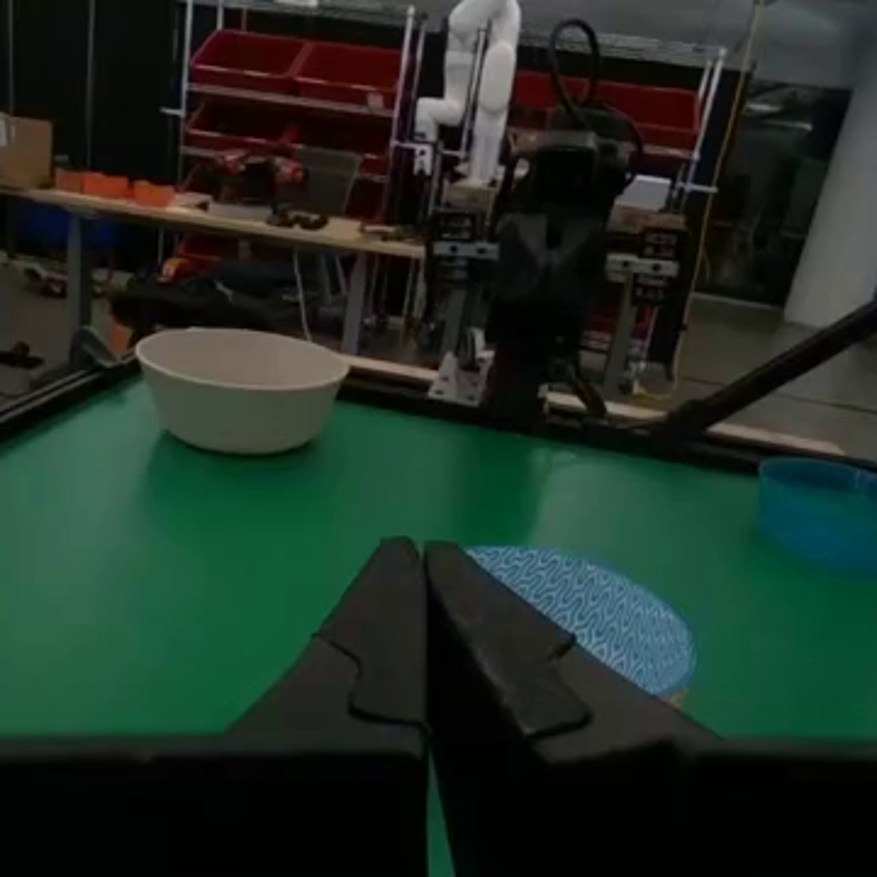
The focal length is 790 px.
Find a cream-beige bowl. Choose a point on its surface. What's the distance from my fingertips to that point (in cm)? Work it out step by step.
Where the fingertips would meet: pixel (439, 584), depth ~ 11.0 cm
Cream-beige bowl: pixel (205, 388), depth ~ 58.9 cm
Forward = object depth - fingertip depth = 58.9 - 11.0 = 47.9 cm
Right of the fingertips ~ -13.0 cm
Down from the fingertips ~ -6.2 cm
Total distance = sqrt(forward**2 + right**2 + down**2) = sqrt(47.9**2 + (-13.0)**2 + (-6.2)**2) = 50.0 cm
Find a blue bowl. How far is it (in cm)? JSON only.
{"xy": [851, 520], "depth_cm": 55.9}
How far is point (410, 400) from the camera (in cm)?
77.8
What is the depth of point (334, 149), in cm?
333.7
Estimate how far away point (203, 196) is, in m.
3.100
